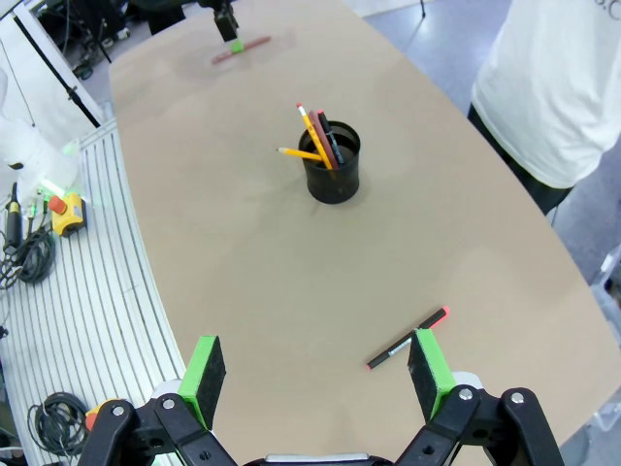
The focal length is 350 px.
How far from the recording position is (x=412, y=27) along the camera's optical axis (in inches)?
80.36

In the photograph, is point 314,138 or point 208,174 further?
point 208,174

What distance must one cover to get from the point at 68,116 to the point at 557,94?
6.695 ft

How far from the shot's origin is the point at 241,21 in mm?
743

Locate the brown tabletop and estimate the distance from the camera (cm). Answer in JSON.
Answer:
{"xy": [234, 244], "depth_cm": 52.7}

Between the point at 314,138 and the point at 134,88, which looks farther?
the point at 134,88

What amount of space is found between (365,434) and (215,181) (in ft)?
1.484

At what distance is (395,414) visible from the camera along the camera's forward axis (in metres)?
0.415

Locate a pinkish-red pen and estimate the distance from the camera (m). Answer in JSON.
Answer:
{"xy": [254, 46], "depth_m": 0.697}

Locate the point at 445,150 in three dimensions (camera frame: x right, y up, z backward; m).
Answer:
(0.225, 0.151, -0.547)

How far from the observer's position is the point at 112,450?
0.230ft

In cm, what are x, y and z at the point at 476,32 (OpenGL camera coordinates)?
(116.8, 147.0, -198.6)

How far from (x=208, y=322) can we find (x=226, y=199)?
7.82 inches

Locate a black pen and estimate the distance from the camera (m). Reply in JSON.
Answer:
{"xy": [393, 350], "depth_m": 0.438}

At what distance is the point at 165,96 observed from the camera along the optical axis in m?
0.668

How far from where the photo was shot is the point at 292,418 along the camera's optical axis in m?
0.427

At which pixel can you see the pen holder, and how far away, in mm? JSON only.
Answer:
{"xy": [332, 175], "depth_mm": 458}

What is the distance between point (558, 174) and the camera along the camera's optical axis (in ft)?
1.973

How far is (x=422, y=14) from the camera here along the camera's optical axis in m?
2.099

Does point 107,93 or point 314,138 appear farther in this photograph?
point 107,93

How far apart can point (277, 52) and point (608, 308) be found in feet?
5.049
